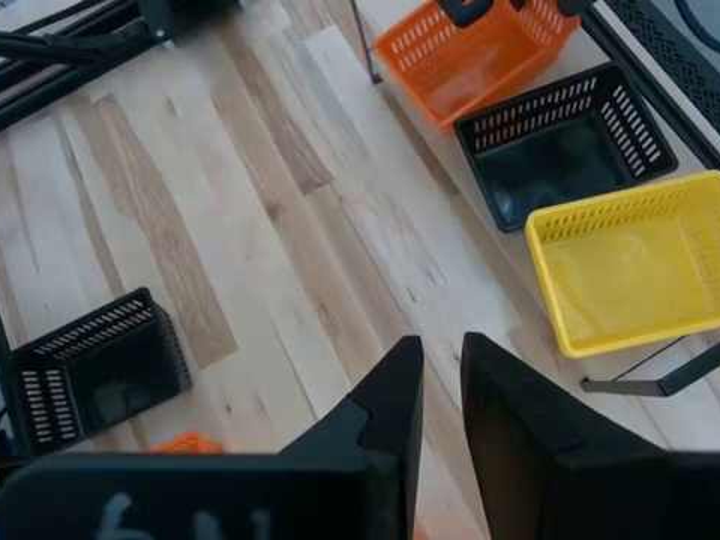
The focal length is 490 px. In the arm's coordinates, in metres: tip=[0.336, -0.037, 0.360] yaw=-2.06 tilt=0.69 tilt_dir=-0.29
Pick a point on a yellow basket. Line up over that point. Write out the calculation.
Yellow basket: at (653, 278)
Going straight down, the gripper lands at: (470, 410)
Gap right in the picture ≈ 0.157 m
Gap up in the picture ≈ 0.105 m
Picture right, in the arm's axes = (cos(yaw), sin(yaw)) = (cos(-2.06), sin(-2.06)) = (-0.470, -0.883)
Picture up, in the arm's axes = (-sin(yaw), cos(yaw)) = (0.883, -0.470)
Move = gap right × picture right + gap up × picture up = 0.157 × (-0.470, -0.883) + 0.105 × (0.883, -0.470) = (0.019, -0.188) m
Target = tip + move = (0.336, -0.037) + (0.019, -0.188) = (0.355, -0.225) m
Length of the move = √(0.019² + (-0.188)²) = 0.189 m
Already lined up (within 0.02 m)? 0.189 ≥ 0.02, so no
